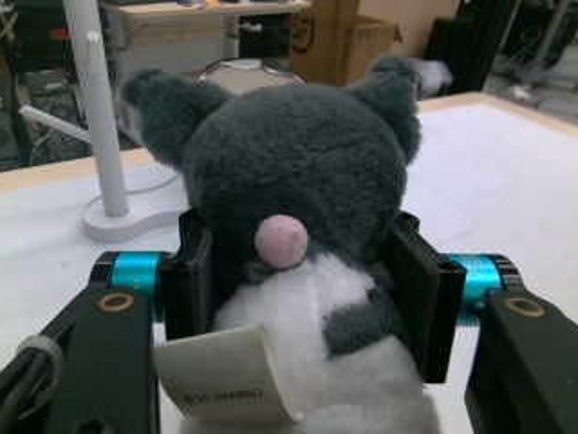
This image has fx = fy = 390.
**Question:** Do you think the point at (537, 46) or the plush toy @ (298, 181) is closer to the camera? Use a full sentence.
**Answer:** Between the plush toy @ (298, 181) and the point at (537, 46), the nearer to the camera turns out to be the plush toy @ (298, 181).

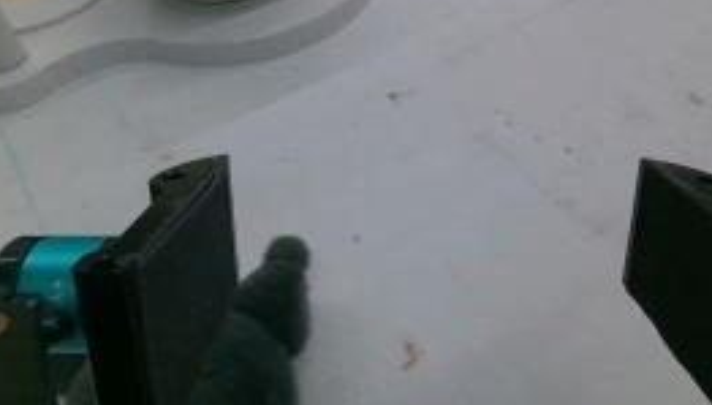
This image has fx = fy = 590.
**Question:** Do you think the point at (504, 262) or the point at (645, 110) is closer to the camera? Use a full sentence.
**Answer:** Between the point at (645, 110) and the point at (504, 262), the nearer to the camera turns out to be the point at (504, 262).

